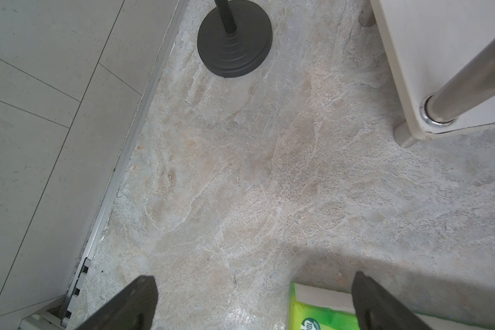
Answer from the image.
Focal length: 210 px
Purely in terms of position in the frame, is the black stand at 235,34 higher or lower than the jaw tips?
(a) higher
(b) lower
(a)
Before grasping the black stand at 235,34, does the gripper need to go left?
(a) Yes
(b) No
(a)
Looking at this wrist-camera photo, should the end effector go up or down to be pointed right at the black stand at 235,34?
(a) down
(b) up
(b)
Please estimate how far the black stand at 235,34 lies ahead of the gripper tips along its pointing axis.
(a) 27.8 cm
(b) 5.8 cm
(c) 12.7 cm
(a)
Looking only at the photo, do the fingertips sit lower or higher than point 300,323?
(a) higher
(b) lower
(a)
